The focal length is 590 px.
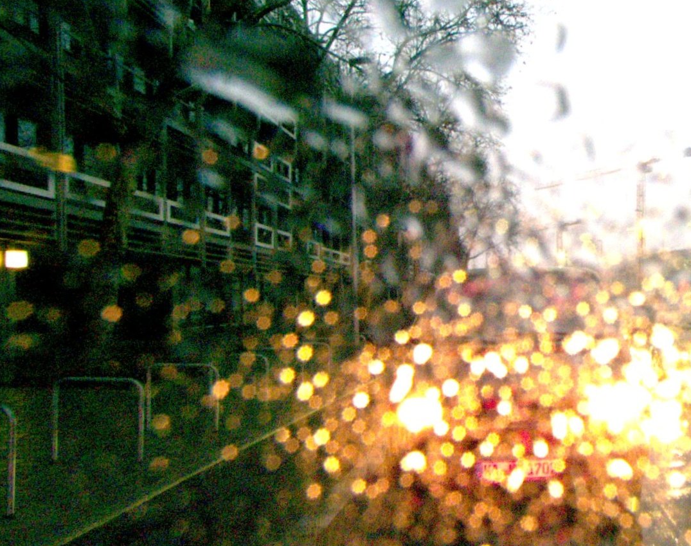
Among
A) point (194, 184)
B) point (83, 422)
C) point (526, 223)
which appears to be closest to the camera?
point (83, 422)

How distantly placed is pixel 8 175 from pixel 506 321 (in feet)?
58.0

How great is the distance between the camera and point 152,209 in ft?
84.7

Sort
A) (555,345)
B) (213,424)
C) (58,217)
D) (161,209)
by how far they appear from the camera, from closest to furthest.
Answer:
(555,345) < (213,424) < (58,217) < (161,209)

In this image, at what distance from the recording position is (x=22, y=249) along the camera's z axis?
21813 mm

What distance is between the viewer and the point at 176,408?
11.0 m

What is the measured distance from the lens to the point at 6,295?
65.6ft

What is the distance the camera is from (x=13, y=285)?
20198 mm

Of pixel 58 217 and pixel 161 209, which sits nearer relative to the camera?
pixel 58 217

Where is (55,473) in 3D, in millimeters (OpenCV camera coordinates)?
(-2746, 2083, 7169)

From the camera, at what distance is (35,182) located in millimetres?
20525

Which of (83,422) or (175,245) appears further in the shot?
(175,245)

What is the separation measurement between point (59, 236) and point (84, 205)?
1.52 metres

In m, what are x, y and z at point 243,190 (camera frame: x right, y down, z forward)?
(-4.38, -4.05, 33.07)

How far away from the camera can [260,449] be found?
25.6ft

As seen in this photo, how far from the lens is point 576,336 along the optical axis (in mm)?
4858

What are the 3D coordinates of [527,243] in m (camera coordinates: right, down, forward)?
(19.54, -3.26, 60.52)

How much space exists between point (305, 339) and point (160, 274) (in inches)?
244

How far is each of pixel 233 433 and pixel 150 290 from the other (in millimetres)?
19098

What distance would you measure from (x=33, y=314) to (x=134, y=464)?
23.0 meters

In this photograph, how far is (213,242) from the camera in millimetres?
27737

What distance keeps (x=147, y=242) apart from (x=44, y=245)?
502 cm

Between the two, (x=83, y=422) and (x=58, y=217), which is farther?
(x=58, y=217)
